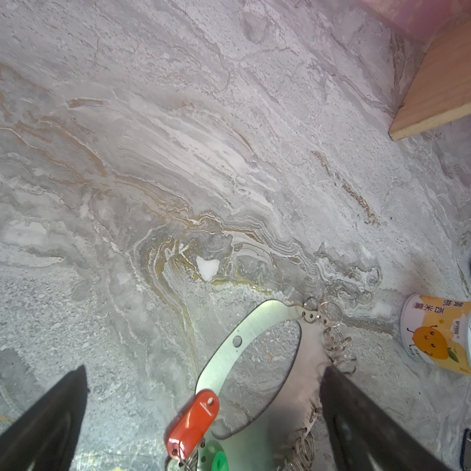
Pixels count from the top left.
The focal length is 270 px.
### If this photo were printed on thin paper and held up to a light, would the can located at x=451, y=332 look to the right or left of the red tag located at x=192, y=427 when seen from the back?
left

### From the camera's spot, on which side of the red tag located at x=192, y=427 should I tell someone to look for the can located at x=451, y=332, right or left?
right

